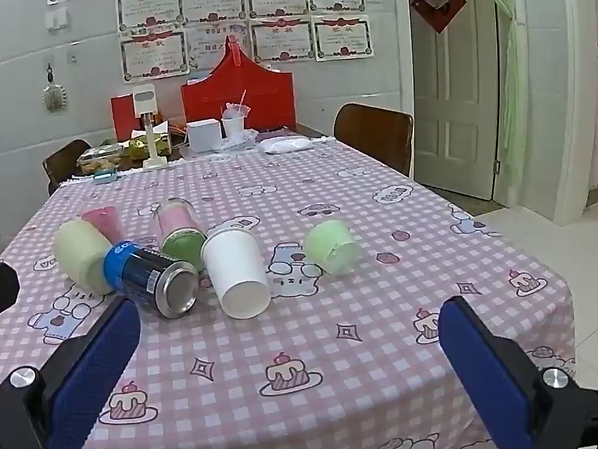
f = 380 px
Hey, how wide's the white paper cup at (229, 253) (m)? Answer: 0.060 metres
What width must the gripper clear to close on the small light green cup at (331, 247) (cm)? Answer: 5.6 centimetres
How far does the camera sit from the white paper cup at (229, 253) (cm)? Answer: 39.9 centimetres
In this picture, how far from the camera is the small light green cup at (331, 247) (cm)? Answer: 42.3 centimetres
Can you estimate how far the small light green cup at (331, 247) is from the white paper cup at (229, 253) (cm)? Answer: 11.5 centimetres
